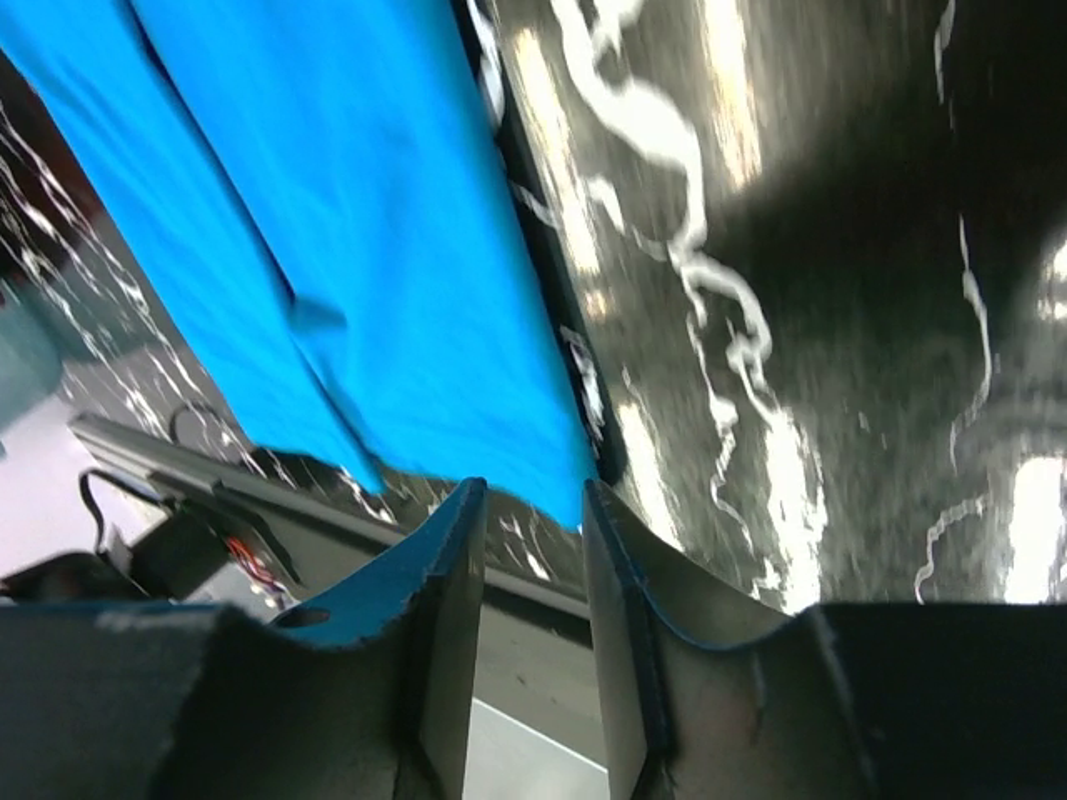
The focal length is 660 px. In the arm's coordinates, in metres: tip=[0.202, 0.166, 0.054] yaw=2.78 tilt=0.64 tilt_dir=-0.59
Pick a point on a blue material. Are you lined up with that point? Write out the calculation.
Blue material: at (339, 112)
Spot straight below the gripper: (631, 387)
Error right in the picture ≈ -0.085 m
Error up in the picture ≈ 0.059 m
Picture right, in the arm's axes = (cos(yaw), sin(yaw)) = (cos(2.78), sin(2.78)) = (-0.935, 0.354)
Picture up, in the arm's axes = (-sin(yaw), cos(yaw)) = (-0.354, -0.935)
Move = error right * picture right + error up * picture up = -0.085 * (-0.935, 0.354) + 0.059 * (-0.354, -0.935) = (0.059, -0.085) m
Goal = tip + move = (0.202, 0.166) + (0.059, -0.085) = (0.261, 0.081) m
Length of the move = sqrt(0.059^2 + (-0.085)^2) = 0.103 m
Lined up (within 0.02 m)? 0.103 >= 0.02, so no
